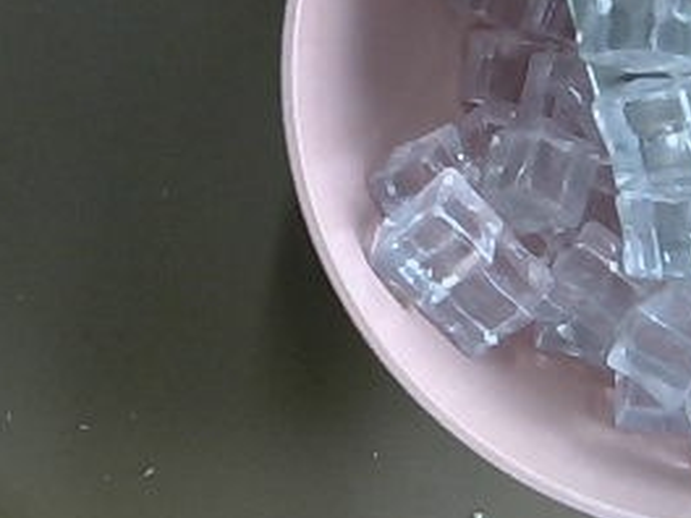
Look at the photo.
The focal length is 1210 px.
From where this photo was taken, how far away is point <79, 134> in cm? Roughly is fine. about 36 cm
Out of point <365, 124> and point <92, 310>, which one is the farther away? point <92, 310>
I want to know how far point <624, 244> is from the camera. I need it in cm. Roughly is fine. about 28 cm
is point <679, 393> further away than 40 cm from cam
Answer yes or no. no
